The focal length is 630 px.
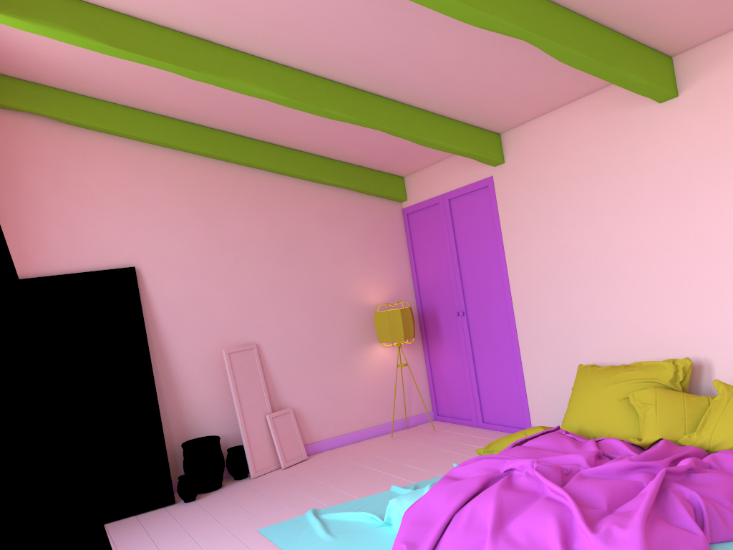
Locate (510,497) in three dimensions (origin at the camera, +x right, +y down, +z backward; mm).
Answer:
(785, 1169, -3453)

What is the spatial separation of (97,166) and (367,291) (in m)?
3.12

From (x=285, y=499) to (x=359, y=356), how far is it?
220 cm

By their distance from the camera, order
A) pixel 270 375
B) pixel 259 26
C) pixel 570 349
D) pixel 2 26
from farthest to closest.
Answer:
pixel 270 375 > pixel 570 349 > pixel 2 26 > pixel 259 26

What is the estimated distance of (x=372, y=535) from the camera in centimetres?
425

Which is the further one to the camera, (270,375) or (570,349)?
(270,375)

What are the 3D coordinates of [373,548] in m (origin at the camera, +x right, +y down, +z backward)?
(0.04, 1.69, -4.03)

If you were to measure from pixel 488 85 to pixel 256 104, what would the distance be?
6.94 feet

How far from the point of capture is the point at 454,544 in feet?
10.8

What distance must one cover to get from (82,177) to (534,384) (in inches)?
186

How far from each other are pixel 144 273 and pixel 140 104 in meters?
1.61

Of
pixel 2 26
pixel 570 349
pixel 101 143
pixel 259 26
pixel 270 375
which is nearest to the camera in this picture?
pixel 259 26

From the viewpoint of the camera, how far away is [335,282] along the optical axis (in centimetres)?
716

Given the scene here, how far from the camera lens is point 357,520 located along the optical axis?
456cm

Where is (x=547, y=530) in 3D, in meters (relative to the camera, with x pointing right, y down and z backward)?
(0.87, 1.19, -3.06)

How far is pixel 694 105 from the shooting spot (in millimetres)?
4365

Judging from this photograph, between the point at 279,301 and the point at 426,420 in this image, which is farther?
the point at 426,420

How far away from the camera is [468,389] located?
696 centimetres

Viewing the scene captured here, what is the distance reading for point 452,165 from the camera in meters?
6.74

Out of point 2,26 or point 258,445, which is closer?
point 2,26

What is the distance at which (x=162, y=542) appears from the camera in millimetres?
4739

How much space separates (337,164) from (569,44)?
11.7 feet

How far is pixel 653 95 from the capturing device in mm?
4475
